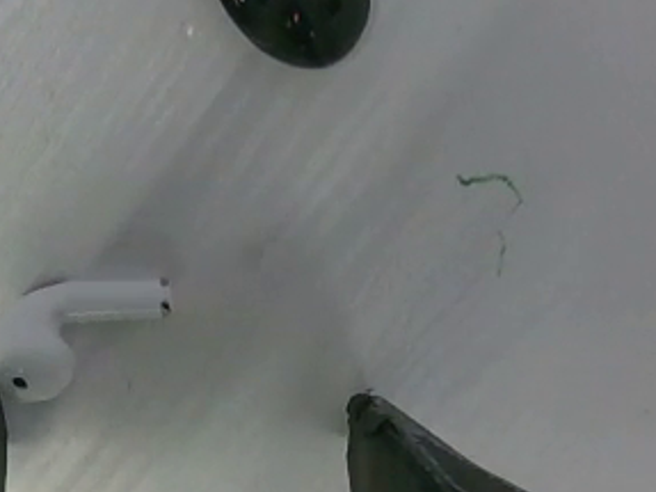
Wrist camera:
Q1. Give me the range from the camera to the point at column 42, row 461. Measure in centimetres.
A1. 14.7 cm.

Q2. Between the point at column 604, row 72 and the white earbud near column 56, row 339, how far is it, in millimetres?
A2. 94 mm.

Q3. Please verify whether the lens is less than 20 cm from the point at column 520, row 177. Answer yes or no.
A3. Yes.

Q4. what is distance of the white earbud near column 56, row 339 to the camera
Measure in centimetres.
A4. 14.1 cm.

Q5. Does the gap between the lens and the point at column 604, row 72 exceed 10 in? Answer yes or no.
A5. No.

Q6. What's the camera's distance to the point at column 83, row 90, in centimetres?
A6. 13.1 cm.

